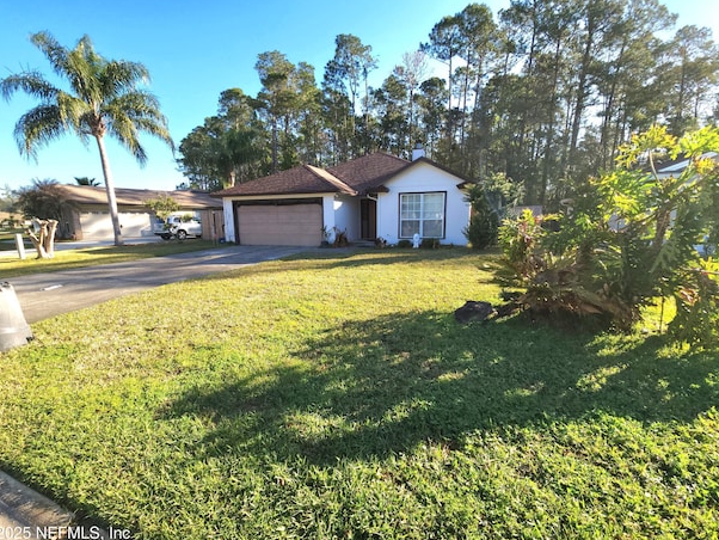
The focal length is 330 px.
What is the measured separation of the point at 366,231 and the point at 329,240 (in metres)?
3.58

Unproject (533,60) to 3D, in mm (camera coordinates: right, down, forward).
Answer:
(14230, -17129, 27016)

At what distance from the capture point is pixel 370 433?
2.52 metres

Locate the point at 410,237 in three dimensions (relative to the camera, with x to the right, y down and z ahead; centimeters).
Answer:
(242, -155, 1571)

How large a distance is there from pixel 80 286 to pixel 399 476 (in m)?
8.96

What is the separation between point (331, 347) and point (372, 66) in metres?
36.8

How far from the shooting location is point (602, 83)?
26000 mm

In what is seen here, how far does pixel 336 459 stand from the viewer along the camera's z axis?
7.41 ft

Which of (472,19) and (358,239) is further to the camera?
(472,19)

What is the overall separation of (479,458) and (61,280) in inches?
417

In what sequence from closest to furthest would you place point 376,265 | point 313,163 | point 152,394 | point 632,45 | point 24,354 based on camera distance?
point 152,394 < point 24,354 < point 376,265 < point 632,45 < point 313,163

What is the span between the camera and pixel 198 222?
2353cm

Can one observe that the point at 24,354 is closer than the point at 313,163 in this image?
Yes

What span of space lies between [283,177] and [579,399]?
1697 centimetres

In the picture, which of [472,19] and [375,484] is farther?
[472,19]

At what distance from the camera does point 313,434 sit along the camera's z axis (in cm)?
252

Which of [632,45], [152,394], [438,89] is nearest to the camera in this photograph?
[152,394]

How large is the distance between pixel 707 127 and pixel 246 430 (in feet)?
18.0

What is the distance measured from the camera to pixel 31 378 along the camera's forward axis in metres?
3.47

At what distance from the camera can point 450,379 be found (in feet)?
10.9

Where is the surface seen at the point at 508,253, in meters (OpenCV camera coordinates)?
(2.10, -0.23, 4.65)

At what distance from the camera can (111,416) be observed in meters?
2.79

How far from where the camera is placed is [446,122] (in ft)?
106
